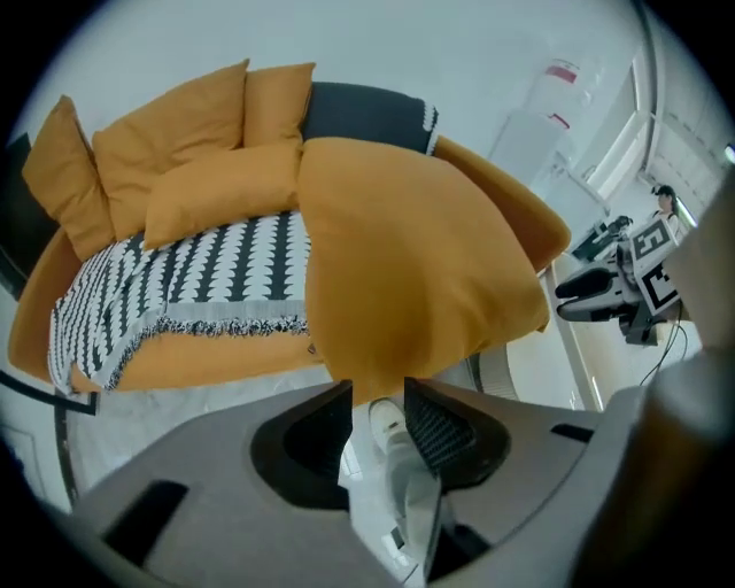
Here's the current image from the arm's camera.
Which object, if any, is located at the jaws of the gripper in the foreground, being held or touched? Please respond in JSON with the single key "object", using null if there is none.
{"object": "orange cushion"}
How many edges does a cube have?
Twelve edges
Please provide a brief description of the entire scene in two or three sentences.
A wide-angle view shows an orange sofa with several matching cushions, a dark cushion and a black-and-white patterned throw, set against a pale wall. The jaws of a gripper are in the foreground, and another gripper bearing square black-and-white markers is at the right. A person wearing a dark cap is visible in the background.
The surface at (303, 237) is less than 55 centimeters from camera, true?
yes
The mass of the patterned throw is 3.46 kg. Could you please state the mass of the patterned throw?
3.46 kg
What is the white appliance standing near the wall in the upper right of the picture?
It appears to be a water dispenser.
